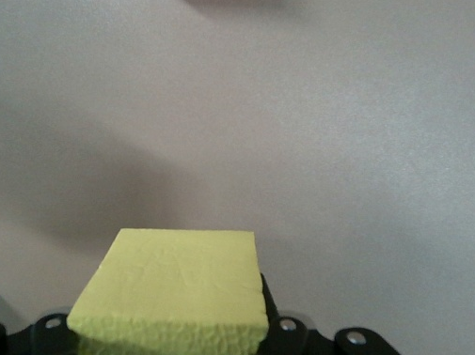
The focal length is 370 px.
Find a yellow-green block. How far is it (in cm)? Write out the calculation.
Location: (169, 312)
Edges: (73, 307), (264, 307)
Size in the image = 264 - 73 = 191 px
Real size ~ 6.0 cm
Distance = focal length * real size / size in the image = 370 * 6.0 / 191 = 11.6 cm
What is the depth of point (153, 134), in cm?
23.2
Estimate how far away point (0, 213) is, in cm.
24.6
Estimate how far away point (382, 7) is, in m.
0.214
